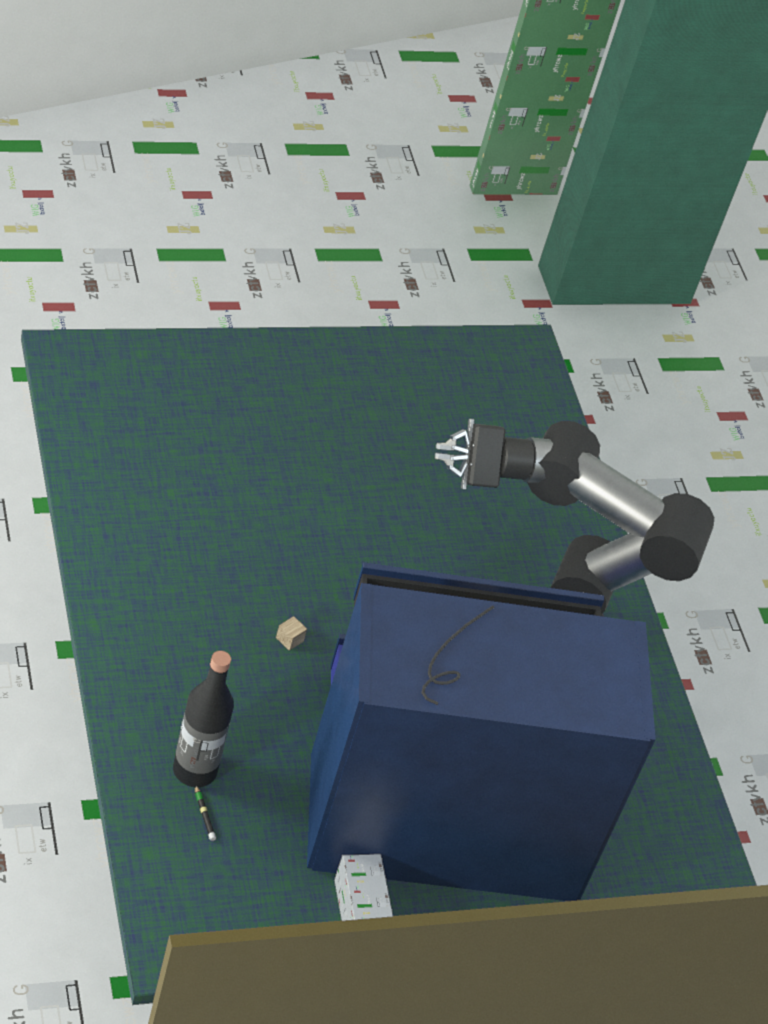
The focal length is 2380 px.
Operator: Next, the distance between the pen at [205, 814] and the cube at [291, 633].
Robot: 0.41 m.
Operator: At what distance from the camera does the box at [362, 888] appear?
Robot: 3.82 m.
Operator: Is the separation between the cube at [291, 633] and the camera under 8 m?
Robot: Yes.
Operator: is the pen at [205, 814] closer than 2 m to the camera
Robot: No.
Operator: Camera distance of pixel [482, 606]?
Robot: 3.76 m.
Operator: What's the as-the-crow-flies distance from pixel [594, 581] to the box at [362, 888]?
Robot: 0.73 m.
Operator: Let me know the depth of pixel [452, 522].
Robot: 4.50 m.
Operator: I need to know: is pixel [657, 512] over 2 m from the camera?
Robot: Yes.
